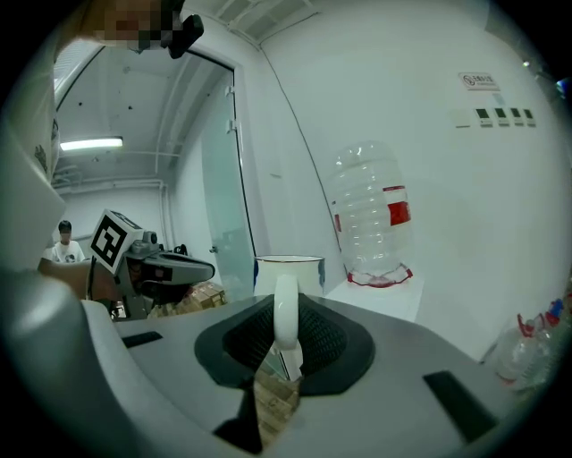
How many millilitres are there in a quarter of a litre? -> 250 millilitres
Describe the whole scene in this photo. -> A fisheye view shows a white mug with its handle facing the camera, in front of a white wall with a row of switches and a sign. A large clear plastic bottle with a red label stands to the right, with more clear bottles at the far right edge. On the left are a device with a black-and-white marker, an open door and a person in the background.
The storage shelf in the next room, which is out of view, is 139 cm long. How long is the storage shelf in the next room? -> 139 cm
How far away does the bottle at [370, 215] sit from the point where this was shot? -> about 32.4 cm
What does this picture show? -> It shows a wide-angle indoor view of a white mug near a large clear bottle, with a doorway and a person in the background.
